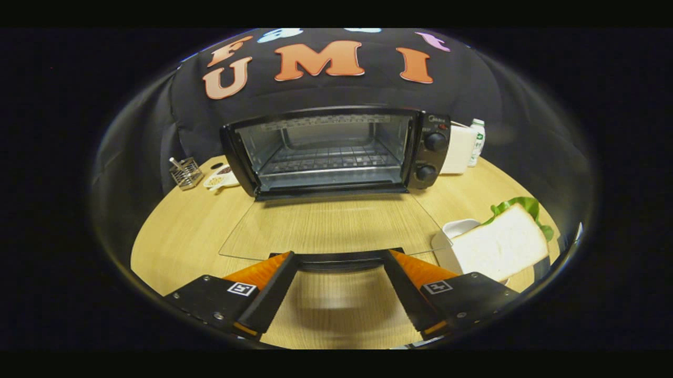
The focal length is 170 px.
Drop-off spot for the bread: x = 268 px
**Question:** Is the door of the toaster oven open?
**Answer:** Yes, it's open.

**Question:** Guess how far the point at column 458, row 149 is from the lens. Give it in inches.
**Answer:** 12.7 in.

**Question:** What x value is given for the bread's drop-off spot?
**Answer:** The x value given is 268 px.

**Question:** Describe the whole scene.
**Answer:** A black toaster oven with its glass door lowered sits on a light wooden table, with bread and leafy greens to the right and small items to the left. Behind it is a dark backdrop with colourful letters, including a large orange "UMI". A gripper with black and orange fingers reaches in from the bottom of the fisheye view.

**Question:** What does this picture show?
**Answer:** A gripper faces an open black toaster oven on a wooden table, with a slice of bread and some green leaves off to the right.

